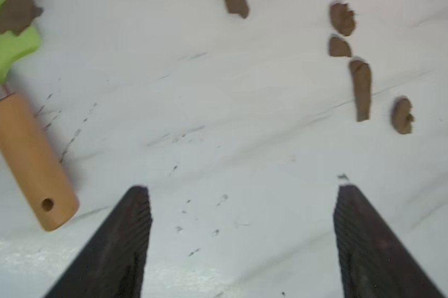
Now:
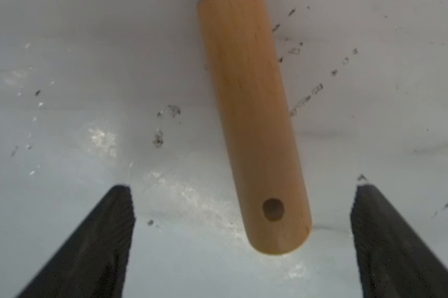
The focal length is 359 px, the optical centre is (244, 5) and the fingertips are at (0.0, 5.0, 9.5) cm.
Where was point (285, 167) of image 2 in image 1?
[51, 181]
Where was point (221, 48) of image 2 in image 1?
[1, 132]
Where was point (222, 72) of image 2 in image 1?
[0, 145]
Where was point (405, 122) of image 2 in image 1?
[137, 131]
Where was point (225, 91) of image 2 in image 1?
[4, 154]
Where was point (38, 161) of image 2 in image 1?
out of view
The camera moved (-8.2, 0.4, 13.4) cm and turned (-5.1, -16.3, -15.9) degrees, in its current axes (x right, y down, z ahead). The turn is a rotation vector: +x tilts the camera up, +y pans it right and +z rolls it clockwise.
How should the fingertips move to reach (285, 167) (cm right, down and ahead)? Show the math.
Same point in image 1: (51, 181)
Lens distortion: small
With the camera's turn undone = (51, 181) rotated by (5.1, 16.3, 15.9) degrees = (141, 89)
Disparity in x = 141 - 285 = -144 px
Pixels from centre = 141 - 244 = -103 px
Depth = (focal length × move right - pixels from centre × move ahead) / disparity = (359 × (-8.2) - (-103) × 13.4) / (-144) = (-2943.8 - (-1380.2)) / (-144) = -1563.6 / (-144) = 10.9 cm
Right of the camera ≈ 1.2 cm
Down from the camera ≈ 4.6 cm
From the fingertips = (right, down, depth) - fingertips = (1.2, 4.6, 10.9) - (0.0, 5.0, 9.5) = (1.2, -0.4, 1.4) cm
If I closed now, would that point be between the fingertips? maybe
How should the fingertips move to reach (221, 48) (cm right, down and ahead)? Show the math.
Same point in image 1: (1, 132)
Lens distortion: small
With the camera's turn undone = (1, 132) rotated by (5.1, 16.3, 15.9) degrees = (114, 35)
Disparity in x = 114 - 221 = -107 px
Pixels from centre = 114 - 244 = -130 px
Depth = (focal length × move right - pixels from centre × move ahead) / disparity = (359 × (-8.2) - (-130) × 13.4) / (-107) = (-2943.8 - (-1742)) / (-107) = -1201.8 / (-107) = 11.2 cm
Right of the camera = (x - centre x) × depth / focal length = (221 - 244) × 11.2 / 359 = -0.7 cm
Down from the camera = (y - centre y) × depth / focal length = (48 - 5) × 11.2 / 359 = 1.3 cm
From the fingertips = (right, down, depth) - fingertips = (-0.7, 1.3, 11.2) - (0.0, 5.0, 9.5) = (-0.7, -3.7, 1.7) cm
If I closed now, would that point be between the fingertips? no
